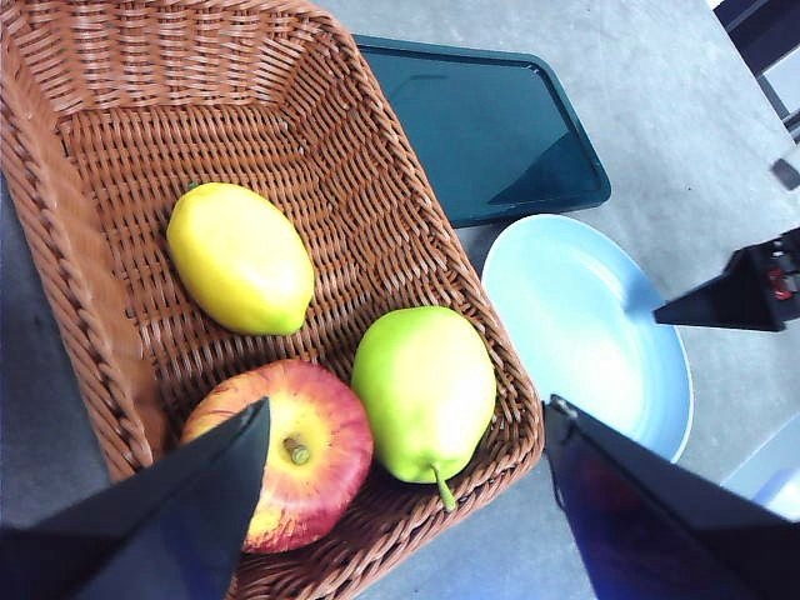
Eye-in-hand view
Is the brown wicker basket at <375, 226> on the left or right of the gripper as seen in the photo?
left

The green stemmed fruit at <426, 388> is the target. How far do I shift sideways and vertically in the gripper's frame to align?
right: 7 millimetres, down: 51 millimetres

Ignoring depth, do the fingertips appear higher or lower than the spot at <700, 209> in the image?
lower

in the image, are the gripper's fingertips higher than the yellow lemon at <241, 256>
no

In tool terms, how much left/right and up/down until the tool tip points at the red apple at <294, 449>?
left: 44 millimetres, down: 56 millimetres

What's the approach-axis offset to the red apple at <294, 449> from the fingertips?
roughly 75 millimetres

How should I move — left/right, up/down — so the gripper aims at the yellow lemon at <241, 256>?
left: 75 millimetres, up: 1 millimetre

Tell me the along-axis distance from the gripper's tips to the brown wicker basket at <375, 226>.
roughly 224 millimetres

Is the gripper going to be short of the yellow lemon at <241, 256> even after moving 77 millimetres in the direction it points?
yes

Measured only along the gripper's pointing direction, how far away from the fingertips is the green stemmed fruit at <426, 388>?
roughly 113 millimetres

